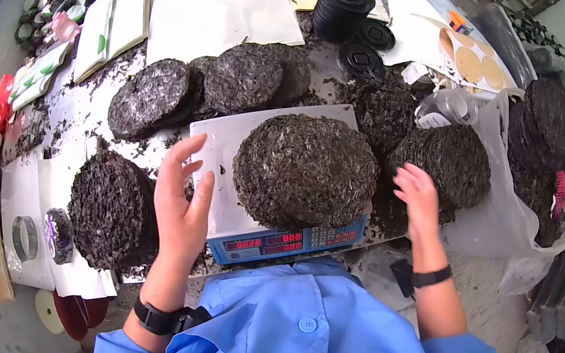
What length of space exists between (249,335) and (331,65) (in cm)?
74.2

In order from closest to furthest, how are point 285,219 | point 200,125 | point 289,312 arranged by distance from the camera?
point 289,312, point 285,219, point 200,125

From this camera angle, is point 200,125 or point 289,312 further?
point 200,125

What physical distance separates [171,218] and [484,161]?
0.644m

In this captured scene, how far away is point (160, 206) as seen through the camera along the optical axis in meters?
0.221

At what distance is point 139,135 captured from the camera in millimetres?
589

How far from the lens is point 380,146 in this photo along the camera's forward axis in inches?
24.79

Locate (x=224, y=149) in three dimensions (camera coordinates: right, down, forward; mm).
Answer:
(-110, -53, 444)

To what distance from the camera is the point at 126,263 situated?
0.371m

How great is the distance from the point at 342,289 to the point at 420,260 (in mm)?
140

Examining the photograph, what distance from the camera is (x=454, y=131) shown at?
43.5 centimetres

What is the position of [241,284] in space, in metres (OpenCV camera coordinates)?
(-0.081, 0.200, 0.412)

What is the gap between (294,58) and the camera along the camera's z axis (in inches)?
25.13

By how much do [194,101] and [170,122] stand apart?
0.296ft

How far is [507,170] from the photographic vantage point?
0.393 m

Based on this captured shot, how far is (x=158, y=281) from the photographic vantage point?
0.223 m

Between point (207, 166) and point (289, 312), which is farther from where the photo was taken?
point (207, 166)

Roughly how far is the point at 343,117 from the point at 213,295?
1.453ft

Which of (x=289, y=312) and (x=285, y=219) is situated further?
(x=285, y=219)

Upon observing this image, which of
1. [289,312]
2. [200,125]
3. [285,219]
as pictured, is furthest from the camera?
[200,125]

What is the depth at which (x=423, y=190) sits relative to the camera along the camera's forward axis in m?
0.355

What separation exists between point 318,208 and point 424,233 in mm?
180

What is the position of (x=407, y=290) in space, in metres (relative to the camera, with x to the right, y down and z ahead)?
(0.219, 0.199, 0.344)
